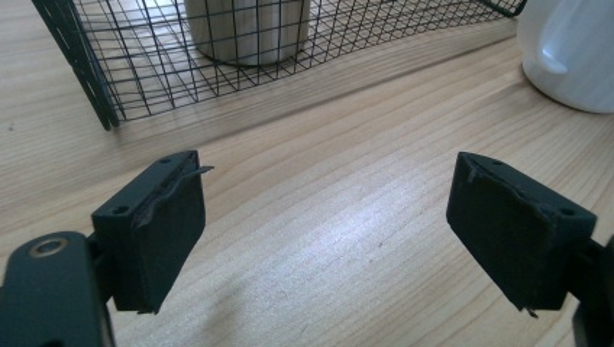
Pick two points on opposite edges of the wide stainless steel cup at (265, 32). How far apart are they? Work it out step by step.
Actual size ≈ 8.1 cm
Opposite edges: (191, 32), (307, 32)
Apparent size = 307 - 191 = 116 px
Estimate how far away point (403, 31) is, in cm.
27.3
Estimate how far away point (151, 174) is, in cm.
8.2
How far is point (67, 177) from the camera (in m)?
0.16
